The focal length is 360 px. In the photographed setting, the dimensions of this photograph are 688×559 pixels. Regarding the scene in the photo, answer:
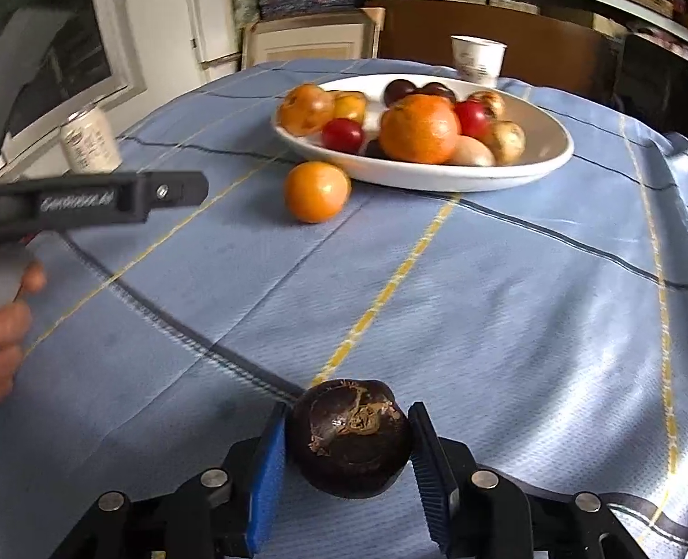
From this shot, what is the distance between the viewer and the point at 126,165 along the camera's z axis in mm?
359

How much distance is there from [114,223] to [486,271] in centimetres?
17.8

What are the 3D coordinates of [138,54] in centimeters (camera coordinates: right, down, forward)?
(-81.2, -93.0, 103.7)

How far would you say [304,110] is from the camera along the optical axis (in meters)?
0.25

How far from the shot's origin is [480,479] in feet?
0.23

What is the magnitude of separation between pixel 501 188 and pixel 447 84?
221mm

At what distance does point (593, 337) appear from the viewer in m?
0.15

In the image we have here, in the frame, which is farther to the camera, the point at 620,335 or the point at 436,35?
the point at 436,35

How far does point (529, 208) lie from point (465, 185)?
5.7 cm

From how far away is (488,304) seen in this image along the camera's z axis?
16.7cm

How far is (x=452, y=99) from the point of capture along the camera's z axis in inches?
11.68

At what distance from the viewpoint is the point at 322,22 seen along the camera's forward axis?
1186 mm

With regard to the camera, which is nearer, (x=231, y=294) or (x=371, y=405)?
(x=371, y=405)

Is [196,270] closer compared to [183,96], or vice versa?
[196,270]

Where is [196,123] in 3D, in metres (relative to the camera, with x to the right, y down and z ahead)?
(-0.195, -0.212, 0.414)

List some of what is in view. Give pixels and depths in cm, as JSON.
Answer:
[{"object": "dark round fruit", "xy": [349, 439], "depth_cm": 9.7}, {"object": "blue tablecloth", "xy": [523, 304], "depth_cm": 16.6}]

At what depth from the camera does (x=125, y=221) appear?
11.2cm

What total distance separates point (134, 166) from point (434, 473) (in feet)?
1.39
